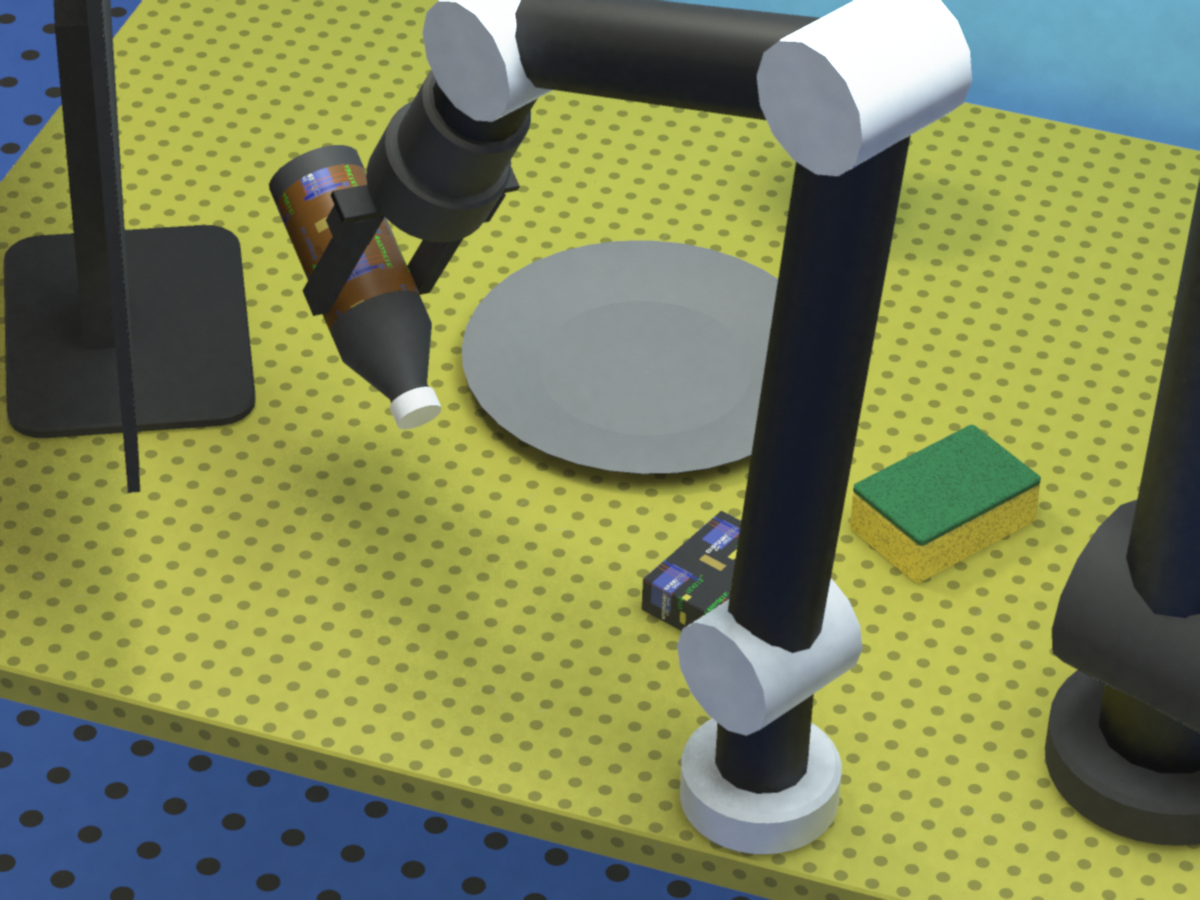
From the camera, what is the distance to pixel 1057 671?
2332 millimetres

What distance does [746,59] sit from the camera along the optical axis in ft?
6.187

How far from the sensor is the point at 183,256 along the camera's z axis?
8.609ft

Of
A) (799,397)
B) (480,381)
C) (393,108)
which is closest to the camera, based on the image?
(799,397)

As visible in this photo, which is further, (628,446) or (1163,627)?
(628,446)

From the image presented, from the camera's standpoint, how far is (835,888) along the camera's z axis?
2.191 m

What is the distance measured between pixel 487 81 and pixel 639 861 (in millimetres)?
500

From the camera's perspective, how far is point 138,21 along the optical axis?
2.867m

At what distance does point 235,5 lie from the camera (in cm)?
288.7

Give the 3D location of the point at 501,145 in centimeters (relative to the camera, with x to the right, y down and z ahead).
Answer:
(-5.8, -17.8, 213.5)

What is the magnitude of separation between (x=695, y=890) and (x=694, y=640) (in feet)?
3.327

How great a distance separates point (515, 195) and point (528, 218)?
0.098 ft

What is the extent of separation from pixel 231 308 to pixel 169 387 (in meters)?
0.095

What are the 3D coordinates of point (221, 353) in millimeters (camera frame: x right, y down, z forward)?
(-264, -67, 2541)

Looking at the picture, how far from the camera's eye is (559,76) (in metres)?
2.024

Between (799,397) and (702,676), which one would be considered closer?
(799,397)

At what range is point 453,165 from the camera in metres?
2.143
